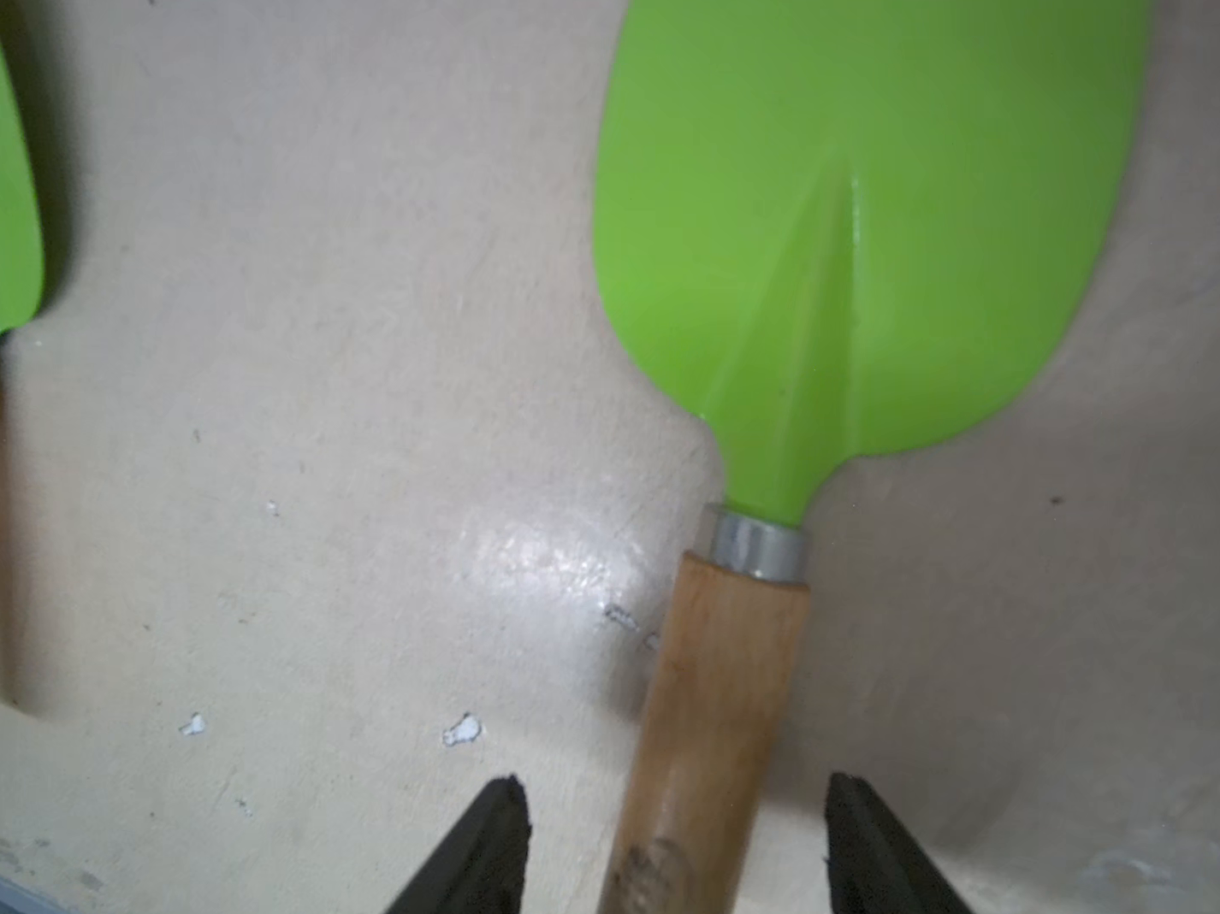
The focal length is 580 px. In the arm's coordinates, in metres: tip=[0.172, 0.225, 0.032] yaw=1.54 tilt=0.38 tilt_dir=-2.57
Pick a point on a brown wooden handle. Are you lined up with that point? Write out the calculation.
Brown wooden handle: at (731, 631)
Going straight down, the gripper lands at: (675, 818)
Offset right in the image ≈ 0.009 m
Offset up in the image ≈ 0.031 m
Image right, in the arm's axes = (cos(yaw), sin(yaw)) = (cos(1.54), sin(1.54)) = (0.031, 1.000)
Image up, in the arm's axes = (-sin(yaw), cos(yaw)) = (-1.000, 0.031)
Move = offset right · image right + offset up · image up = 0.009 · (0.031, 1.000) + 0.031 · (-1.000, 0.031) = (-0.031, 0.010) m
Goal = tip + move = (0.172, 0.225) + (-0.031, 0.010) = (0.141, 0.235) m
Distance to move = √((-0.031)² + 0.010²) = 0.033 m
Lined up (within 0.02 m)? 0.033 ≥ 0.02, so no
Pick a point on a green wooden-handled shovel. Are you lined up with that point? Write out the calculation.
Green wooden-handled shovel: at (862, 154)
Going straight down, the gripper lands at: (675, 818)
Offset right in the image ≈ 0.026 m
Offset up in the image ≈ 0.097 m
Image right, in the arm's axes = (cos(yaw), sin(yaw)) = (cos(1.54), sin(1.54)) = (0.031, 1.000)
Image up, in the arm's axes = (-sin(yaw), cos(yaw)) = (-1.000, 0.031)
Move = offset right · image right + offset up · image up = 0.026 · (0.031, 1.000) + 0.097 · (-1.000, 0.031) = (-0.096, 0.029) m
Goal = tip + move = (0.172, 0.225) + (-0.096, 0.029) = (0.076, 0.254) m
Distance to move = √((-0.096)² + 0.029²) = 0.100 m
Lined up (within 0.02 m)? 0.100 ≥ 0.02, so no
